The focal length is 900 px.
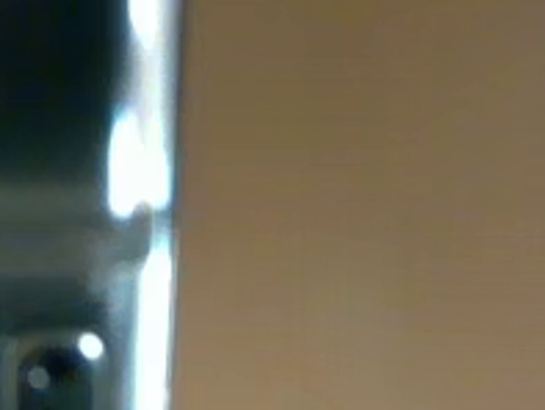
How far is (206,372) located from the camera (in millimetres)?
1022

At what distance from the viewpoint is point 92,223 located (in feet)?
0.18

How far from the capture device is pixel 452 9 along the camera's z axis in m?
0.97

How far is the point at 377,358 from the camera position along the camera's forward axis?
3.334 feet

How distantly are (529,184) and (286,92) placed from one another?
26.3 centimetres

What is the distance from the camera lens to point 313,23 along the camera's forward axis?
3.178ft

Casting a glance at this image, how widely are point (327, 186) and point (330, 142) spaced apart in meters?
0.05

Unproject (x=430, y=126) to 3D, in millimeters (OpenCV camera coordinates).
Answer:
(156, -82, 982)

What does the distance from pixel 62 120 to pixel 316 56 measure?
93.5 cm

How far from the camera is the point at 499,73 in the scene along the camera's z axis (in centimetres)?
97.6

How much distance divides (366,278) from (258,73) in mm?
247

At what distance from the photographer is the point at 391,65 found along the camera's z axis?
3.195 feet

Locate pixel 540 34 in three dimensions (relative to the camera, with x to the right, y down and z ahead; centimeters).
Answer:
(26.1, -17.2, 97.2)

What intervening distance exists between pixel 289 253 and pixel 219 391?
0.18m

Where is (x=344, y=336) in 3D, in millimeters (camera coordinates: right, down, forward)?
(71, 141, 1013)

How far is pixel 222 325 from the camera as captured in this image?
1.01 m

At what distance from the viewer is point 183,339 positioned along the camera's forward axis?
1.02 metres
